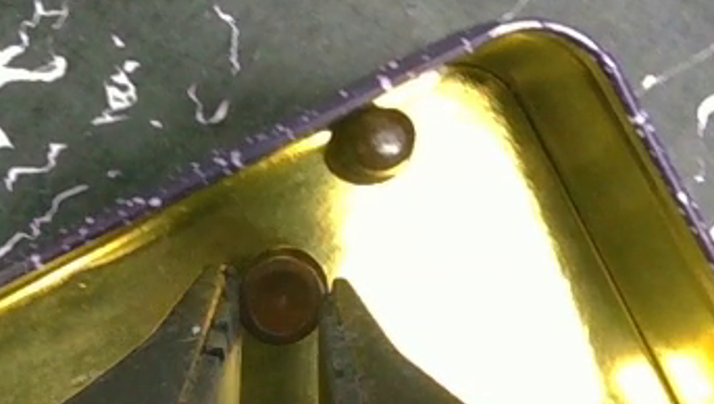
Tell me the distance from the viewpoint to the surface at <165, 78>. A rough figure will do. Write numbers in words.
=> Seven inches.
What's the straight distance from the surface at <558, 248> over to the surface at <17, 153>? A rough figure will do. Write numbers in words.
=> Four inches.
Now find how far the surface at <169, 282> is from the surface at <90, 26>. A rough figure will do. Write numbers in words.
=> Two inches.
How far from the surface at <706, 286> is the surface at <165, 78>? A rough figure will do. Write numbers in words.
=> Four inches.
How much distance separates the camera from the surface at <169, 282>? A rough figure will do. Write numbers in words.
=> Seven inches.
